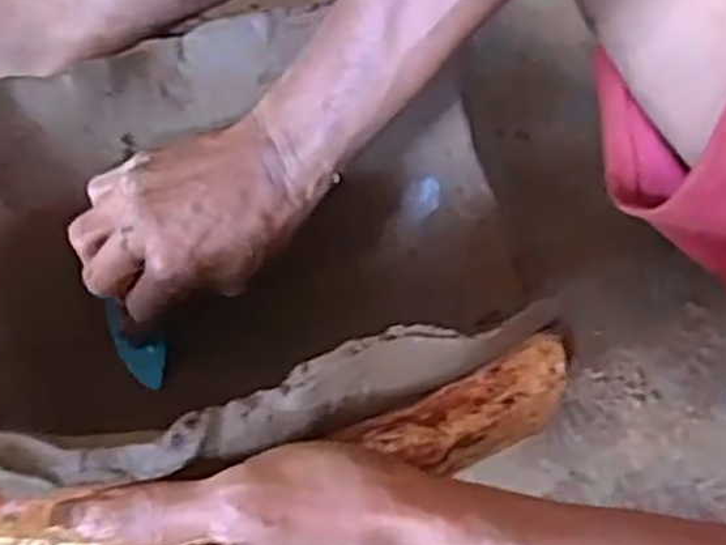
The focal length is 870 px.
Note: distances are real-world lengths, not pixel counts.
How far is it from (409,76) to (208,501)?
228 millimetres

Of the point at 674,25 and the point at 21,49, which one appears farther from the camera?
the point at 21,49

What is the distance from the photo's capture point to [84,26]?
542mm

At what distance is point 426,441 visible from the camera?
33.1 centimetres

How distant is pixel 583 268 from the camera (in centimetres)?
56.5

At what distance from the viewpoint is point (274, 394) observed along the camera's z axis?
0.322 meters

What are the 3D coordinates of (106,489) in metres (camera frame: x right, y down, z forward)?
(-0.094, 0.079, 0.309)

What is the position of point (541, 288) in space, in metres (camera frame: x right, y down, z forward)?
(0.114, 0.011, 0.561)

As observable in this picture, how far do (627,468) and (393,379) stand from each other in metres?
0.235

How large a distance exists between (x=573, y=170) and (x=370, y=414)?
12.29 inches

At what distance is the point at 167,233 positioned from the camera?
44.3 centimetres

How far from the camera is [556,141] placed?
0.608 m

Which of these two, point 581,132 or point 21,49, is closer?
point 21,49

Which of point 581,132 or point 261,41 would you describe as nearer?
point 261,41

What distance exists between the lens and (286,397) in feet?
1.055

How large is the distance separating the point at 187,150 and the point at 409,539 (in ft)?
0.852

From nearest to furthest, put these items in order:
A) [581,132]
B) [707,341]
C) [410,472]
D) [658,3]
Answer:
1. [410,472]
2. [658,3]
3. [707,341]
4. [581,132]

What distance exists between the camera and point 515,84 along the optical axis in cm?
62.5

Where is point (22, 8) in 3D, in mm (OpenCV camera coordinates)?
(-207, -159, 538)

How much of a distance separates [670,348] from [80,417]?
1.162ft

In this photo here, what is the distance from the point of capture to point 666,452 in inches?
19.95

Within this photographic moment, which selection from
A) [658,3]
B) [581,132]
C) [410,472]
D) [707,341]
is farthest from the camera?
[581,132]

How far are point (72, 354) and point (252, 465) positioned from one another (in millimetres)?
231
